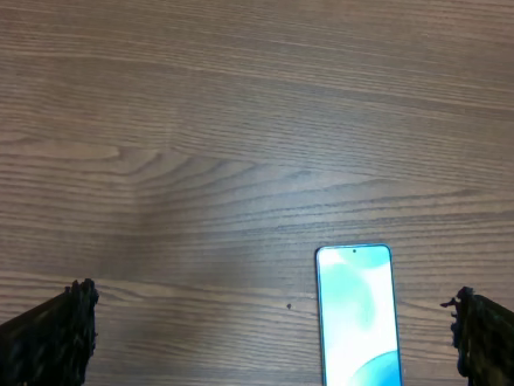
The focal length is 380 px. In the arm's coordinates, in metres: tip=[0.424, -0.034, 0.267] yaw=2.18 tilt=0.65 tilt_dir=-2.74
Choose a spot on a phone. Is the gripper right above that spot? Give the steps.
Phone: pixel (354, 267)
Where the gripper would land: (231, 262)
Gap right in the picture ≈ 0.118 m
Gap up in the picture ≈ -0.004 m
Picture right, in the arm's axes = (cos(yaw), sin(yaw)) = (cos(2.18), sin(2.18)) = (-0.572, 0.820)
Picture up, in the arm's axes = (-sin(yaw), cos(yaw)) = (-0.820, -0.572)
Move = gap right · picture right + gap up · picture up = 0.118 · (-0.572, 0.820) + (-0.004) · (-0.820, -0.572) = (-0.064, 0.099) m
Goal = tip + move = (0.424, -0.034) + (-0.064, 0.099) = (0.360, 0.065) m
Length of the move = √((-0.064)² + 0.099²) = 0.118 m
Lined up (within 0.02 m)? 0.118 ≥ 0.02, so no
